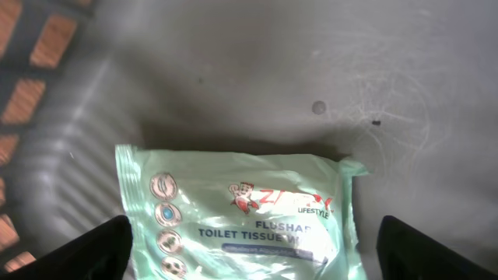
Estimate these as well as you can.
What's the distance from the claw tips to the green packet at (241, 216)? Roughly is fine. about 0.02 metres
